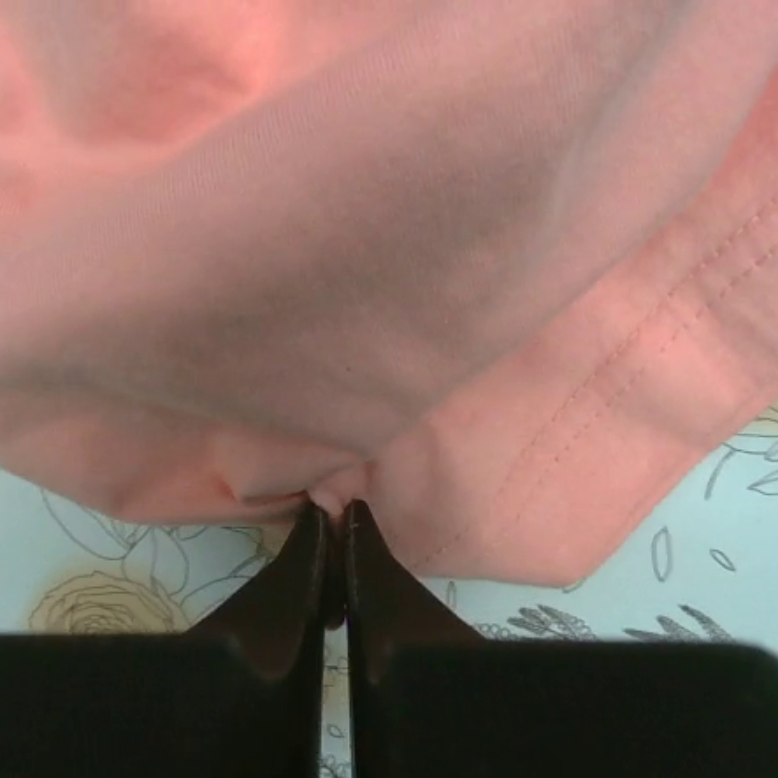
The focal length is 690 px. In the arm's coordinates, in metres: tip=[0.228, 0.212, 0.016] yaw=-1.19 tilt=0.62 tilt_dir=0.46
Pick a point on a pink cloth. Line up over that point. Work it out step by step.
Pink cloth: pixel (462, 264)
Where the gripper would land: (339, 511)
Gap right in the picture ≈ 0.023 m
Gap up in the picture ≈ 0.054 m
Picture right, in the arm's axes = (cos(yaw), sin(yaw)) = (cos(-1.19), sin(-1.19)) = (0.372, -0.928)
Picture up, in the arm's axes = (-sin(yaw), cos(yaw)) = (0.928, 0.372)
Move = gap right × picture right + gap up × picture up = 0.023 × (0.372, -0.928) + 0.054 × (0.928, 0.372) = (0.059, -0.001) m
Goal = tip + move = (0.228, 0.212) + (0.059, -0.001) = (0.287, 0.211) m
Distance to move = √(0.059² + (-0.001)²) = 0.059 m
Already lined up (within 0.02 m)? 0.059 ≥ 0.02, so no
